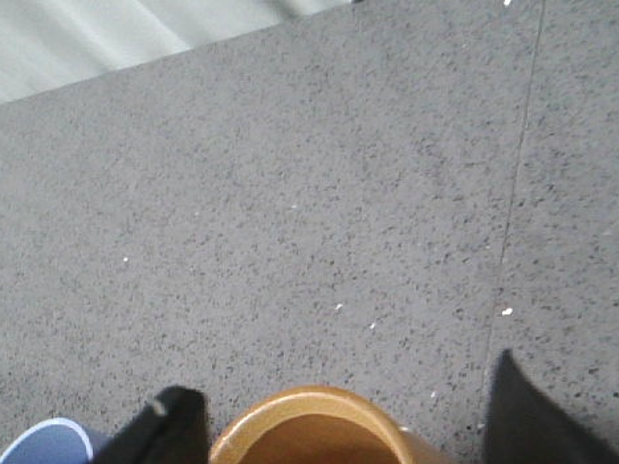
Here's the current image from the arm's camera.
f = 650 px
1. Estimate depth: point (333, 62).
Approx. 0.518 meters.
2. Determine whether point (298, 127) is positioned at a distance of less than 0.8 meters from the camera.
Yes.
